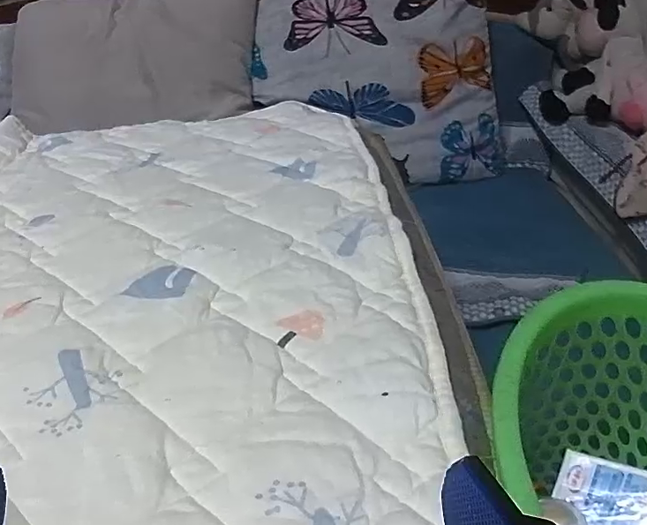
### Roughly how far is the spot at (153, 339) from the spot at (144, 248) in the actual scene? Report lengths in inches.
approximately 4.0 inches

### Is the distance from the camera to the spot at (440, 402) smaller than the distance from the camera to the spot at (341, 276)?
yep

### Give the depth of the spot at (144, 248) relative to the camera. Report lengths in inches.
approximately 14.7 inches

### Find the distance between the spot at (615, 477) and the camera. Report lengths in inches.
approximately 14.0 inches

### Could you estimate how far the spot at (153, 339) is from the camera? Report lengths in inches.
approximately 11.6 inches

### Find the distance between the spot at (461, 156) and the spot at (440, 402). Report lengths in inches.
approximately 40.6 inches

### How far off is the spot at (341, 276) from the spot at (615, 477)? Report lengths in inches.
approximately 10.5 inches

